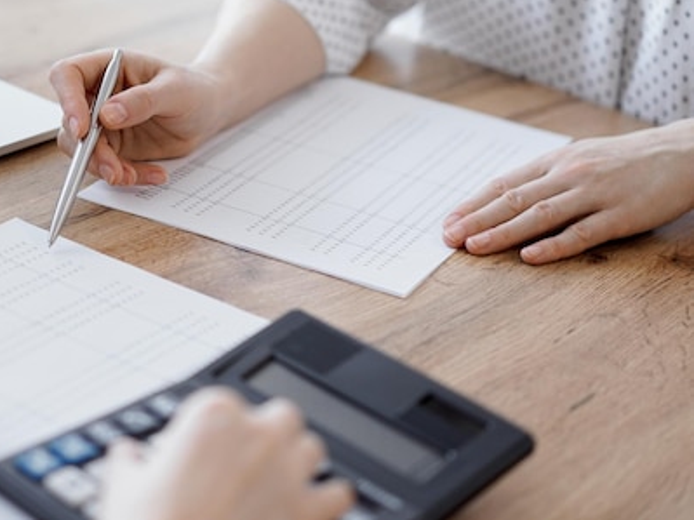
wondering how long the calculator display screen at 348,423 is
0.10 metres
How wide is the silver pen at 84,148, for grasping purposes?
0.01 metres
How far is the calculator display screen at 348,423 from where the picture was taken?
1.03 metres
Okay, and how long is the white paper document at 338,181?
0.32 metres
